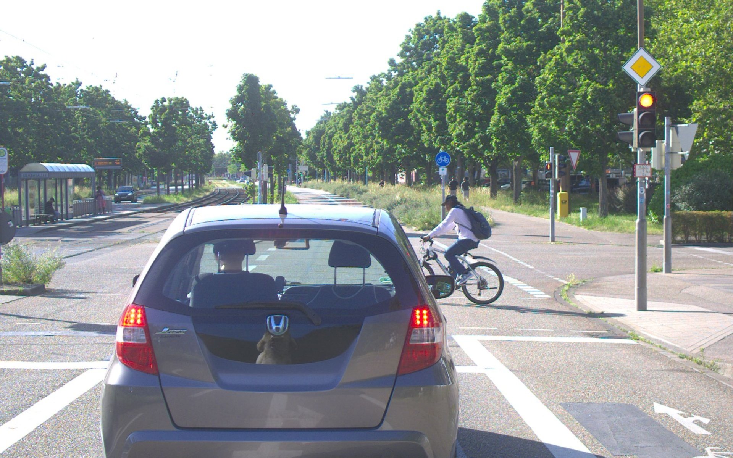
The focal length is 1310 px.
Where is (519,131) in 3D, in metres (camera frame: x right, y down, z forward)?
(7.86, -4.66, 65.95)

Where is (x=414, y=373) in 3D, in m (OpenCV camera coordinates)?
(0.23, 0.67, 5.89)

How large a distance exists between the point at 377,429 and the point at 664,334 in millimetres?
11079

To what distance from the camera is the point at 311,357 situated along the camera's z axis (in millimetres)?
5815

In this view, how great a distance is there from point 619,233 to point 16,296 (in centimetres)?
3100

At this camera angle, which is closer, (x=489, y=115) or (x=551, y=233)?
(x=551, y=233)

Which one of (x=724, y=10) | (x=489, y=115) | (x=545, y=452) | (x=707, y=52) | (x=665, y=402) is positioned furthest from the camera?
(x=489, y=115)

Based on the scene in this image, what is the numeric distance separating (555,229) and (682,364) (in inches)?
1498

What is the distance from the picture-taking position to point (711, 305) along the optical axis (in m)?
19.5

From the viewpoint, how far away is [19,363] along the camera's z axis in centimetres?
1249

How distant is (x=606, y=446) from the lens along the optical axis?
846 centimetres

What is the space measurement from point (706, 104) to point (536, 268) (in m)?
29.1

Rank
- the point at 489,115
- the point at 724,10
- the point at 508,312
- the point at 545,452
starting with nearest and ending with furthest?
the point at 545,452, the point at 508,312, the point at 724,10, the point at 489,115

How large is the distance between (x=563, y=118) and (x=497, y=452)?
47.9 metres

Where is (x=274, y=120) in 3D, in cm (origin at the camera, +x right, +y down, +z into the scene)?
(-385, -444, 5630)

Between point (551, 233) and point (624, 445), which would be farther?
point (551, 233)

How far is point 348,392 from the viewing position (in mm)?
5733

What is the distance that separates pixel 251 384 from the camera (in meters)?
5.74

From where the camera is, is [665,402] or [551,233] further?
[551,233]

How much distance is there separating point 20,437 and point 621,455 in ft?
12.8

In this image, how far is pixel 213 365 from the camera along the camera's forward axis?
18.8 feet

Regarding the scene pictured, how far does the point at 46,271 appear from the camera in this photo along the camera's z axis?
2278 cm

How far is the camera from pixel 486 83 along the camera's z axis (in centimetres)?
7541
